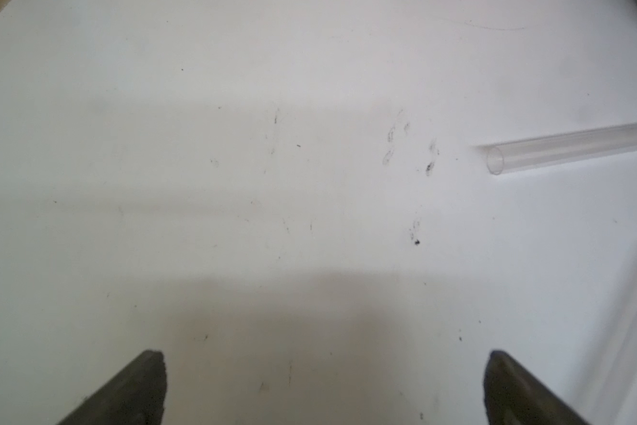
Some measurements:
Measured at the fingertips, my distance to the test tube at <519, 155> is 163 millimeters.
